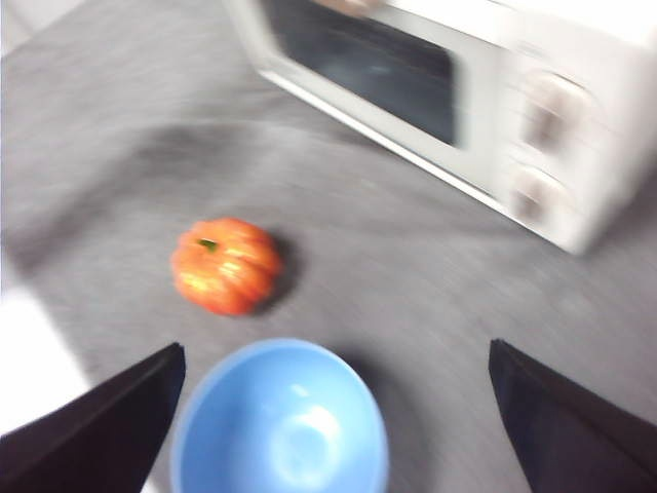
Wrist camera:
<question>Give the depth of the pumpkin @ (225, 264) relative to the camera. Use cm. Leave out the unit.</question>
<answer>37</answer>
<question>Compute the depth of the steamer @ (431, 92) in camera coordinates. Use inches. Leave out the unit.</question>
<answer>13</answer>
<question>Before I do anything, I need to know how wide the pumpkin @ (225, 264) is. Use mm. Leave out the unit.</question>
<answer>89</answer>
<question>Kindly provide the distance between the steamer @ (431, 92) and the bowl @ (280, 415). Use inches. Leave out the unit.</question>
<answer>10</answer>
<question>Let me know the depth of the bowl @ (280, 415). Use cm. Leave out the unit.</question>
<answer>35</answer>
